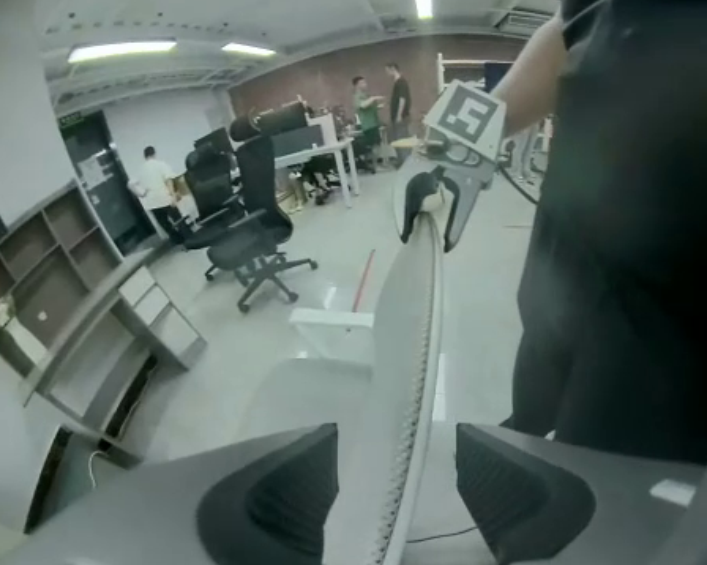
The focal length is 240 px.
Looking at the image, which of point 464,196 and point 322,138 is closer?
point 464,196

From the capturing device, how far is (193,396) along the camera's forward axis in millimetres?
1208

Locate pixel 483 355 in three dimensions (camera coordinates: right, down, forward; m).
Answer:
(0.629, 0.351, 1.005)

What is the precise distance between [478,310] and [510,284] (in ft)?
1.109

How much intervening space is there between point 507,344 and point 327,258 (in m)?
1.517

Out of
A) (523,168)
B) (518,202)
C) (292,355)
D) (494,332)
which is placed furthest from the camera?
(523,168)

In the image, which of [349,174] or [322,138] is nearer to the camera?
[322,138]

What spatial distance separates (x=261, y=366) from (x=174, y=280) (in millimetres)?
2124

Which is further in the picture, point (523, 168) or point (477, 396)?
point (523, 168)

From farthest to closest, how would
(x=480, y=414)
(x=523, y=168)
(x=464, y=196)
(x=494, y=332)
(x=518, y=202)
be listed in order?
(x=523, y=168)
(x=518, y=202)
(x=494, y=332)
(x=480, y=414)
(x=464, y=196)

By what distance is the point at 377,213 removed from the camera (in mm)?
2566

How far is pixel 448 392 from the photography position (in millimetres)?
915

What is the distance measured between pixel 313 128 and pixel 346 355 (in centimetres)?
243.1

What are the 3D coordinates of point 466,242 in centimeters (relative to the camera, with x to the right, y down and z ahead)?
(90.7, -34.9, 180.1)

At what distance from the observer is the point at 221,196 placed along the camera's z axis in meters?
2.195

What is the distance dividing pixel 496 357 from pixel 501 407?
0.264 m

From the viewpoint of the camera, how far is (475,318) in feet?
3.912

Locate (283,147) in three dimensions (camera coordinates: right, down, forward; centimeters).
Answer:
(-82.0, -152.7, 257.5)

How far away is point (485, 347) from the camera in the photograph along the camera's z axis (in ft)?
3.393

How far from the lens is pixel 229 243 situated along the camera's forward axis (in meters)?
1.614

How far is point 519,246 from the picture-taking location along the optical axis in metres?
1.611

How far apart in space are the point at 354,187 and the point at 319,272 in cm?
184.3

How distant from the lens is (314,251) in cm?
217.8
